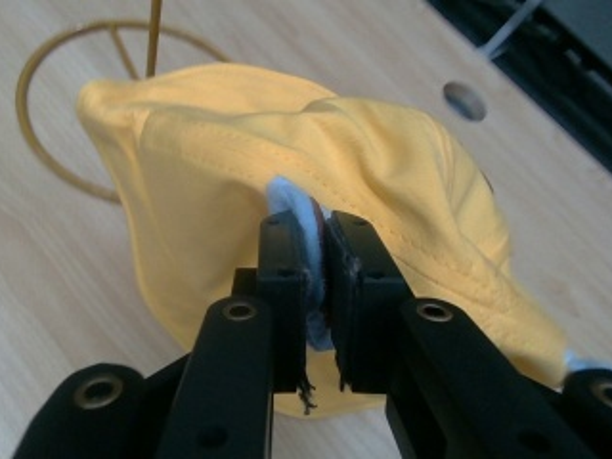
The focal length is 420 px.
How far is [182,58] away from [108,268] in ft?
0.58

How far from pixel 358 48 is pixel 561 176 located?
0.23m

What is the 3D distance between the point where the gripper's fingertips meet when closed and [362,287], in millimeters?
37

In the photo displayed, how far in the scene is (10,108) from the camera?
242 millimetres

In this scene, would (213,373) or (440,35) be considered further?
(440,35)

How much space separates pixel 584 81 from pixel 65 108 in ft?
6.90

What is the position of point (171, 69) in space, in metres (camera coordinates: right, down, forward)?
(-0.101, -0.119, 0.301)

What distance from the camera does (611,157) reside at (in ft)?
5.33

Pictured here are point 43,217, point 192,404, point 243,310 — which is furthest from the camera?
point 43,217

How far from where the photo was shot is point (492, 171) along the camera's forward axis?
386 millimetres

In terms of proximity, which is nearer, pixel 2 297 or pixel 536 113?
pixel 2 297

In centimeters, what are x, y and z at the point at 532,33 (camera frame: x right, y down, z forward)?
(95.3, -83.0, 183.2)

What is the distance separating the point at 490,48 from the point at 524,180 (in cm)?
139.3

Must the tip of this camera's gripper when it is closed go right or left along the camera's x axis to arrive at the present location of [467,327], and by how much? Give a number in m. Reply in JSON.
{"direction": "right", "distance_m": 0.026}

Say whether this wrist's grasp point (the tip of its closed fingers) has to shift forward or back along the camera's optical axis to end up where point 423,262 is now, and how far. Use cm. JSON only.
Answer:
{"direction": "forward", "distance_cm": 2.2}

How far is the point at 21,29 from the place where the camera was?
0.27 metres

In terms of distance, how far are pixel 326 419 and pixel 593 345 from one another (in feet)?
0.77

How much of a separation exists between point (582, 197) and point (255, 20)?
0.35 metres

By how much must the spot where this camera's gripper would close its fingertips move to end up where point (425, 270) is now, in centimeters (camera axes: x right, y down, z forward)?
(3.8, 0.7, 2.1)

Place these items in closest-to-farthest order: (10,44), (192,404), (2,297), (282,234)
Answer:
(192,404) < (282,234) < (2,297) < (10,44)

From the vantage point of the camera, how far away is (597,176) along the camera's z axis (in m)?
0.44

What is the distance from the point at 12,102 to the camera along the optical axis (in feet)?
0.80

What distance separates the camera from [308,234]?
0.11 meters

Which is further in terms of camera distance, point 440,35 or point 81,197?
point 440,35

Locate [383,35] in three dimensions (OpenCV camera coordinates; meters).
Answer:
(0.076, -0.192, 0.417)

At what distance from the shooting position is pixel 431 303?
2.94 inches

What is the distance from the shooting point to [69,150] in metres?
0.24
